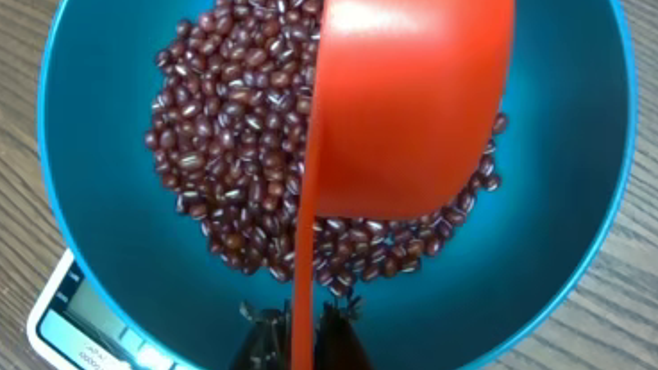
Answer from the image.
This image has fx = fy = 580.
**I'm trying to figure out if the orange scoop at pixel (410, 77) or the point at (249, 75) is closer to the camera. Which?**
the orange scoop at pixel (410, 77)

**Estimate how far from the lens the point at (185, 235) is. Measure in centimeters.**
approx. 21 centimeters

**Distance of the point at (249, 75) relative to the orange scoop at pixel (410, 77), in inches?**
approx. 5 inches

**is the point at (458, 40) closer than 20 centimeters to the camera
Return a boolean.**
true

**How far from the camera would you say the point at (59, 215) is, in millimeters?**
approx. 163 millimeters

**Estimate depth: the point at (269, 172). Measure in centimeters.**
approx. 20 centimeters

